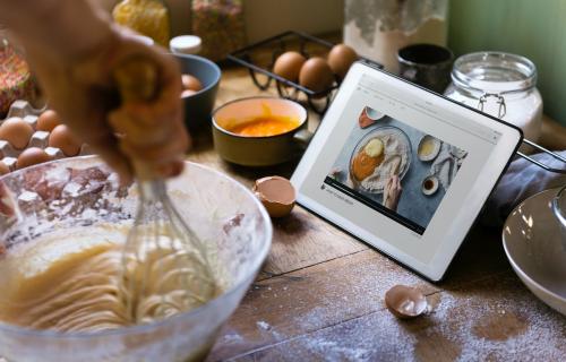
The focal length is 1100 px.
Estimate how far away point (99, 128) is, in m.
0.988
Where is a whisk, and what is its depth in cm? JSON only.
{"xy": [157, 232], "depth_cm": 109.5}
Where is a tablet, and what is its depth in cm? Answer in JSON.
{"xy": [402, 166], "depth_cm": 130.4}
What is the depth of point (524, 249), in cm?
124.6
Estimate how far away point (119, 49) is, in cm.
95.8
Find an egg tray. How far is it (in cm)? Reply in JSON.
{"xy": [281, 83], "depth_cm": 161.2}
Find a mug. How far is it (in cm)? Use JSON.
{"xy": [262, 143], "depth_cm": 140.5}
